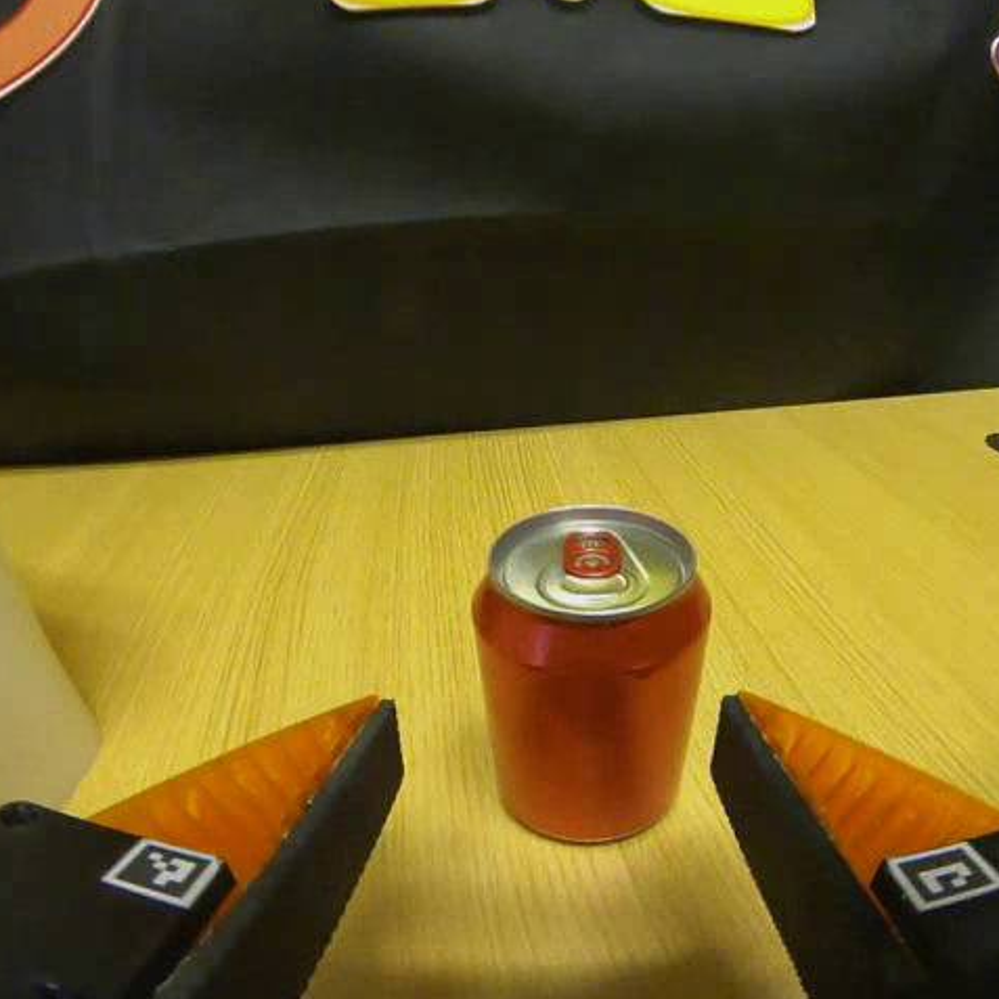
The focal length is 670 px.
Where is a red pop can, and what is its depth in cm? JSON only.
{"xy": [595, 604], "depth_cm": 14.5}
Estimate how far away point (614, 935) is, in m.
0.14
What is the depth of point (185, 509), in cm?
38.9
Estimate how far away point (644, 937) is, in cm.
14.0
